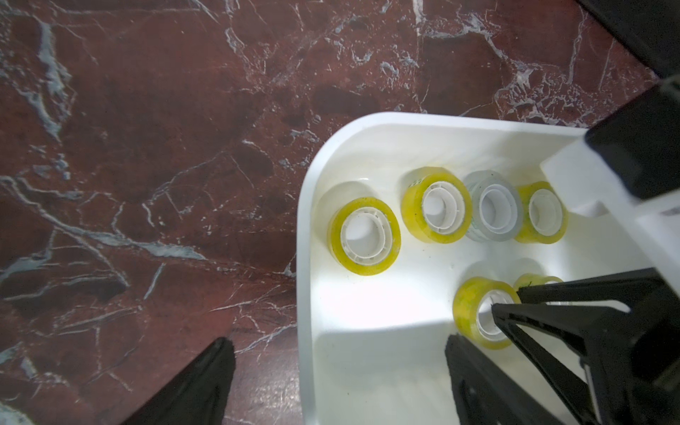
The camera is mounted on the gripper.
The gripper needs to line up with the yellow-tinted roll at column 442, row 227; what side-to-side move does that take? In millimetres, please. Maybe 76 mm to the right.
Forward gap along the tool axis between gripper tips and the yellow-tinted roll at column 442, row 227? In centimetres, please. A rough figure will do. Close to 9 cm.
